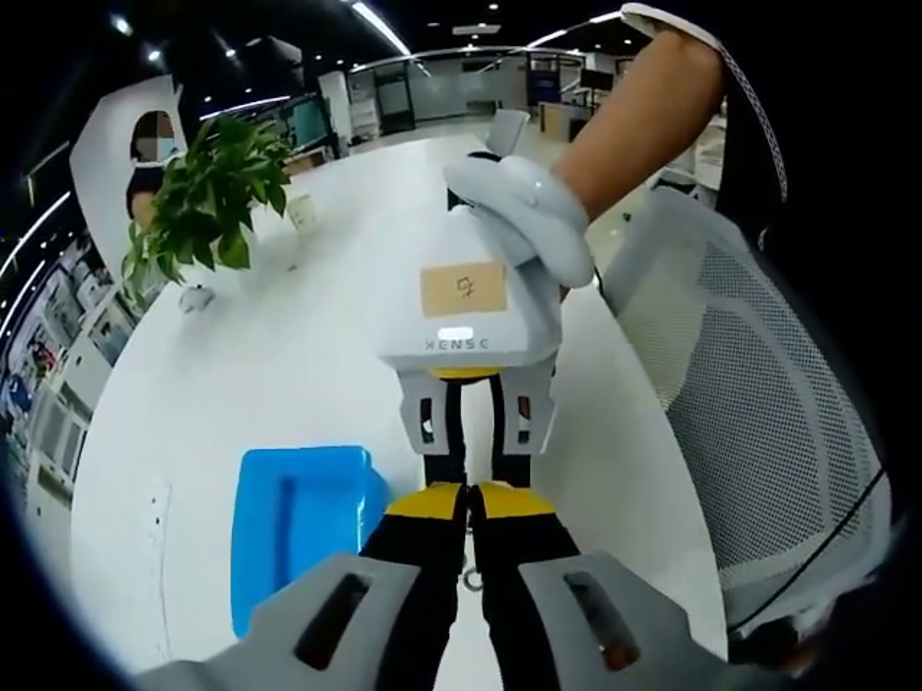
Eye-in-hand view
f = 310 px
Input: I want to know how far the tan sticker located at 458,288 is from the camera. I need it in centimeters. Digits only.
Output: 8.9
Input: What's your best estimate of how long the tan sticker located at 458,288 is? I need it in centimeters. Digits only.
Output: 2.5
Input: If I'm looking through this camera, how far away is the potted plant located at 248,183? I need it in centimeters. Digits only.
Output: 34.0
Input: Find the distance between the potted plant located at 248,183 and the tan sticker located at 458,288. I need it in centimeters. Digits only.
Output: 49.4
